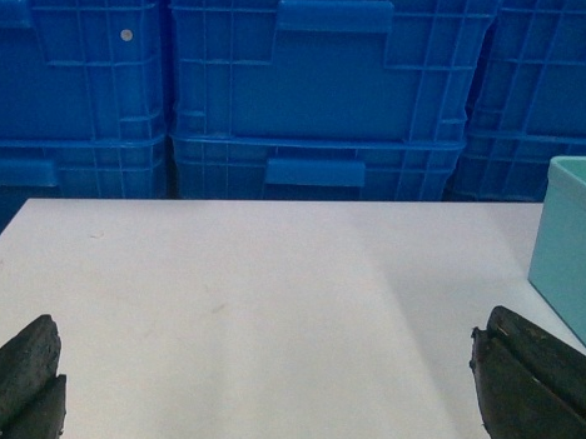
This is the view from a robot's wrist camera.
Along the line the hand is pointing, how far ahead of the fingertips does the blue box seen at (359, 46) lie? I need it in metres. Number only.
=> 0.426
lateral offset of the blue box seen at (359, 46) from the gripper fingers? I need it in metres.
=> 0.119 to the right
